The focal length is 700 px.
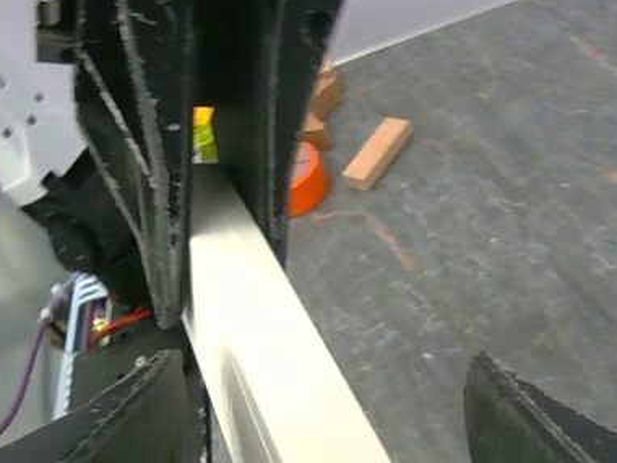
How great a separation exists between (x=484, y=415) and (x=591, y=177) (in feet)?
1.46

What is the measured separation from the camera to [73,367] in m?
0.57

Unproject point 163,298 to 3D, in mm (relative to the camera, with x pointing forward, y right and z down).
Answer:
(194, -40, 19)

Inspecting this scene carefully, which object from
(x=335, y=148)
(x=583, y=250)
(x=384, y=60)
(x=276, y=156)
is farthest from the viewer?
(x=384, y=60)

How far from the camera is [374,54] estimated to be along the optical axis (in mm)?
732

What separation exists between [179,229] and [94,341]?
0.43 metres

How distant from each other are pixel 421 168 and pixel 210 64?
1.353 feet

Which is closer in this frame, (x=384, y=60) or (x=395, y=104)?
(x=395, y=104)

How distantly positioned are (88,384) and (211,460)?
13.7cm

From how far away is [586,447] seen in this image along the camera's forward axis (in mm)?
89

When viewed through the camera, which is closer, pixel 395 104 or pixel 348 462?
pixel 348 462

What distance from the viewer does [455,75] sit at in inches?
26.06

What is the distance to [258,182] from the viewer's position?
0.19 m

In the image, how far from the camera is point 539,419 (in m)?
0.10

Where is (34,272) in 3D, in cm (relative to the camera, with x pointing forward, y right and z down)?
(67.1, -25.8, 3.9)

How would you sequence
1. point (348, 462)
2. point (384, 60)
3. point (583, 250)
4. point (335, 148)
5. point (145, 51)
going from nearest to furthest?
point (348, 462) → point (145, 51) → point (583, 250) → point (335, 148) → point (384, 60)

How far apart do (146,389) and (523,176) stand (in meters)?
0.48

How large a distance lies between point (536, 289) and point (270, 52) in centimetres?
35.0

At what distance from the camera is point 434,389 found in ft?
1.48

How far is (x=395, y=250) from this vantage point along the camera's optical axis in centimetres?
54.3

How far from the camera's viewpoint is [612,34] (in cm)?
62.6

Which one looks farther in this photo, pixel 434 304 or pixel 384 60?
pixel 384 60

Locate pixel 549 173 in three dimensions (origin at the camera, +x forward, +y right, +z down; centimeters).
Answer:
(54.3, 18.8, -4.5)
